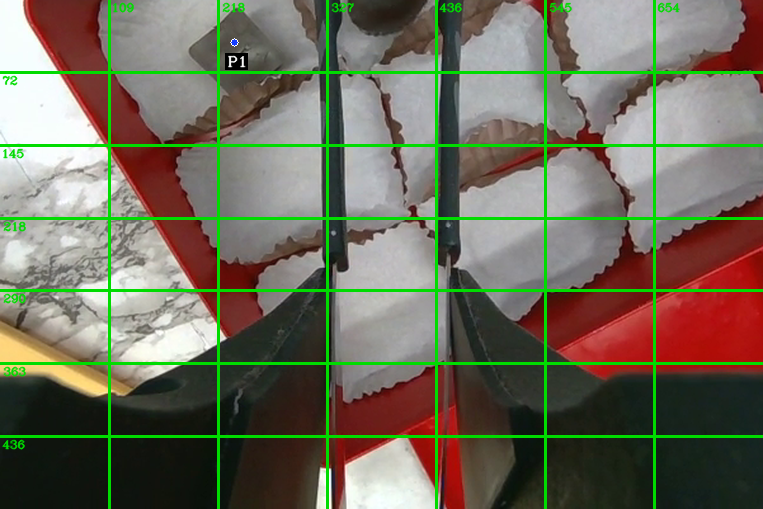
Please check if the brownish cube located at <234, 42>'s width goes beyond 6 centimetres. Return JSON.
{"estimate": false}
